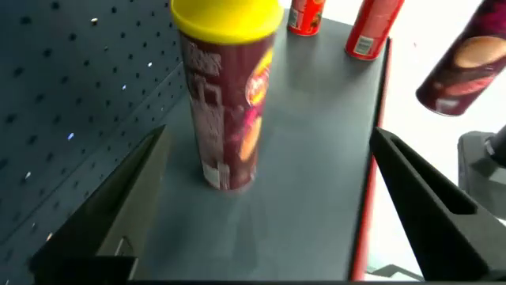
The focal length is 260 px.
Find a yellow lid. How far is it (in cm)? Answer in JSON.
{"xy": [217, 20], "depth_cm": 14.7}
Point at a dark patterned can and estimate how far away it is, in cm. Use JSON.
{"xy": [310, 19], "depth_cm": 49.1}
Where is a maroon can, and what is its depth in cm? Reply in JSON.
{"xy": [471, 63], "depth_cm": 30.3}
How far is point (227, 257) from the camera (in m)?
0.255
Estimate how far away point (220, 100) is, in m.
0.189
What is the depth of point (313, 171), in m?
0.318
